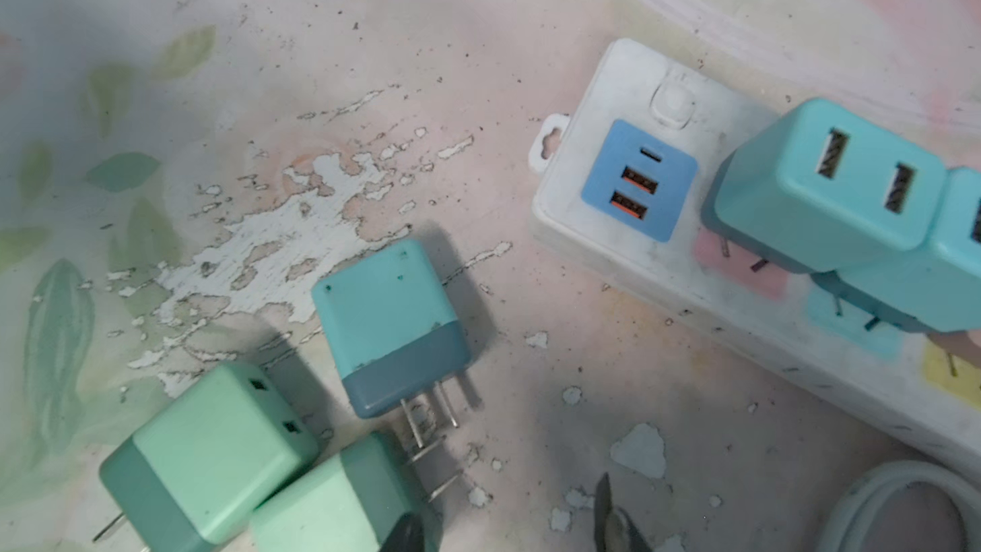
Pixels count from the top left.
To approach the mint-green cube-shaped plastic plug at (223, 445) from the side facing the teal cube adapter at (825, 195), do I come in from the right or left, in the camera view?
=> Right.
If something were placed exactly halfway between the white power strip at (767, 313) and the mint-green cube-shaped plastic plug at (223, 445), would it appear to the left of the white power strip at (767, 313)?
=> Yes.
